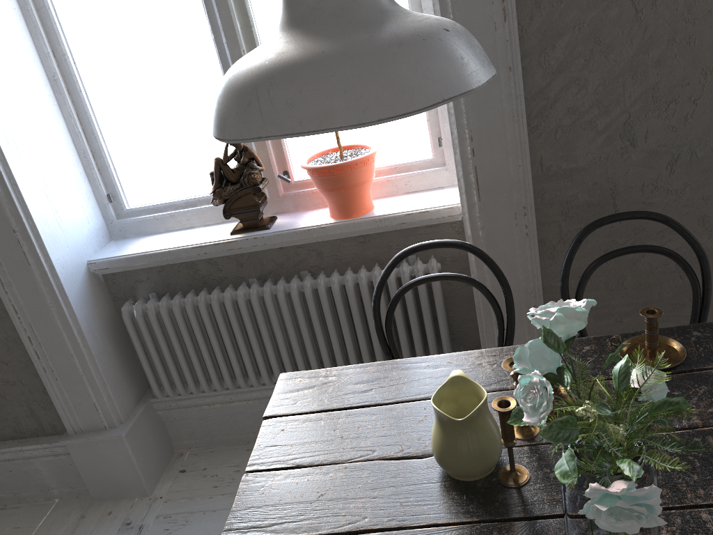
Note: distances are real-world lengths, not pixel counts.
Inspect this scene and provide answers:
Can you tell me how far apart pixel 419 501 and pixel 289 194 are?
140 centimetres

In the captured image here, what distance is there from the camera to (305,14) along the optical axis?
2.36 ft

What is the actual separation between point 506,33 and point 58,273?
160 centimetres

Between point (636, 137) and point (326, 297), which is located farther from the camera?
point (326, 297)

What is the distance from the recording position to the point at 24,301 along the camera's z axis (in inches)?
81.5

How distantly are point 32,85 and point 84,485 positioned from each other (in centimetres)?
151

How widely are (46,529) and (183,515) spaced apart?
546 mm

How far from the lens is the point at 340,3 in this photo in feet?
2.33

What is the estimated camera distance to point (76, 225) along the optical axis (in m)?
2.18

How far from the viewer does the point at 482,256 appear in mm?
1699

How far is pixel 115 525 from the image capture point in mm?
2263

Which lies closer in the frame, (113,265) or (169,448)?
(113,265)

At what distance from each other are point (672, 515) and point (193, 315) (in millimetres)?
1685

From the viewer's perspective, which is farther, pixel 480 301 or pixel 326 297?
pixel 326 297

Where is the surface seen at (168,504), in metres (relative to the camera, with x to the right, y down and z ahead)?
(-0.80, 0.89, 2.31)

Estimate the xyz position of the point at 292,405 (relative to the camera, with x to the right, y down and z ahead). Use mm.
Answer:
(-218, 331, 1475)

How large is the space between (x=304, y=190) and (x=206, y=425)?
1.06 metres

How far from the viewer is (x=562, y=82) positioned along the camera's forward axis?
168 cm

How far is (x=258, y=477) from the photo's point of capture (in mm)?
1270

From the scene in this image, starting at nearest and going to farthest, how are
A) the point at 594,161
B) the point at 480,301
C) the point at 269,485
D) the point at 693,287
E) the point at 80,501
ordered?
the point at 269,485
the point at 693,287
the point at 594,161
the point at 480,301
the point at 80,501

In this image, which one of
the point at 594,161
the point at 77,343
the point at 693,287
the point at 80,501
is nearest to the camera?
the point at 693,287

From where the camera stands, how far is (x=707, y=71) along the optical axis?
5.39ft

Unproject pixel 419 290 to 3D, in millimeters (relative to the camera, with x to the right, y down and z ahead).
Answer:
(124, 77, 2102)
